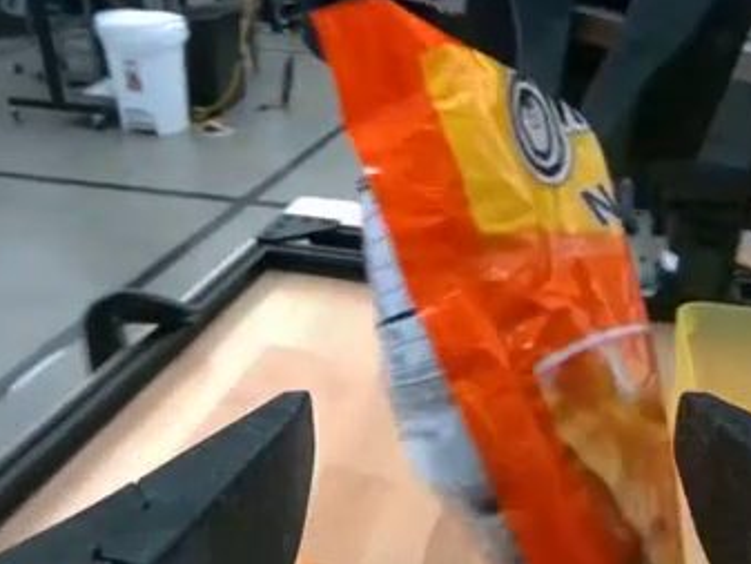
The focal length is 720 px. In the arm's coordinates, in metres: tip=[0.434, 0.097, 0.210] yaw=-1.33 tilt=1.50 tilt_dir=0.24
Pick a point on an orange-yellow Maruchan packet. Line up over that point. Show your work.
Orange-yellow Maruchan packet: at (482, 159)
Where the gripper would land: (498, 422)
Error right in the image ~ -0.005 m
Error up in the image ~ 0.009 m
Image right, in the arm's axes = (cos(yaw), sin(yaw)) = (cos(-1.33), sin(-1.33)) = (0.238, -0.971)
Image up, in the arm's axes = (-sin(yaw), cos(yaw)) = (0.971, 0.238)
Move = error right * image right + error up * image up = -0.005 * (0.238, -0.971) + 0.009 * (0.971, 0.238) = (0.008, 0.007) m
New position = tip + move = (0.434, 0.097) + (0.008, 0.007) = (0.442, 0.104) m
Distance to move = sqrt(0.008**2 + 0.007**2) = 0.011 m
Already lined up (within 0.02 m)? 0.011 < 0.02, so yes
